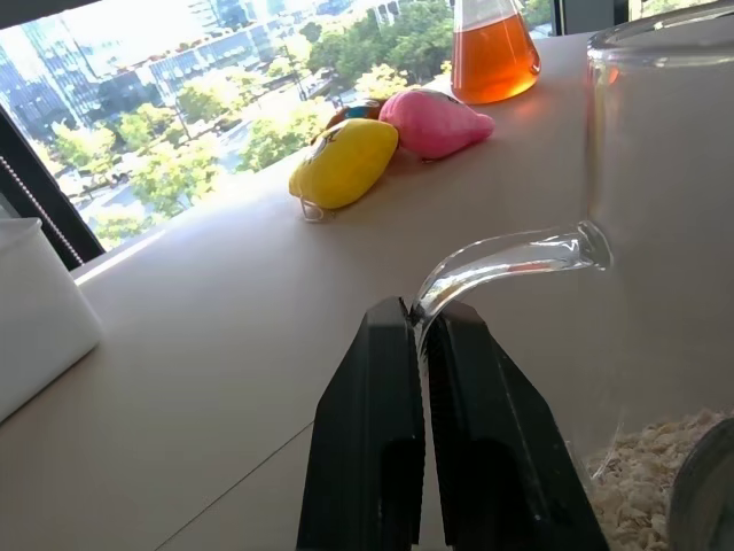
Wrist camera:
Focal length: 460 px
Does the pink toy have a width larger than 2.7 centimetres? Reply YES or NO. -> YES
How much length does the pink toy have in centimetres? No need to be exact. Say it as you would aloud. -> Eight centimetres
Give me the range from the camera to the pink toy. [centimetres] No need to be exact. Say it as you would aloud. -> Thirty-eight centimetres
